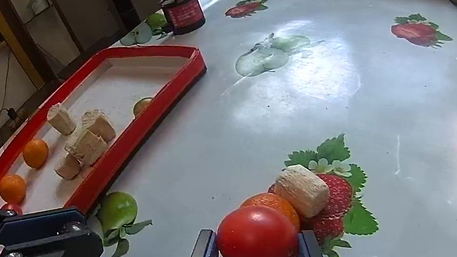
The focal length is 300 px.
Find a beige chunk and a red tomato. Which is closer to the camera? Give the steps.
Beige chunk: pixel (299, 186), depth ≈ 17.2 cm
Red tomato: pixel (256, 238), depth ≈ 10.8 cm
Comparison: 10.8 < 17.2
Closer: red tomato
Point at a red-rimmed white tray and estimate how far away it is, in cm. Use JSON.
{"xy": [116, 76], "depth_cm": 37.7}
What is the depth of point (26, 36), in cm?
142.6
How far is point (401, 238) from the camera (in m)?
0.157
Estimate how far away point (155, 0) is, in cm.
178.7
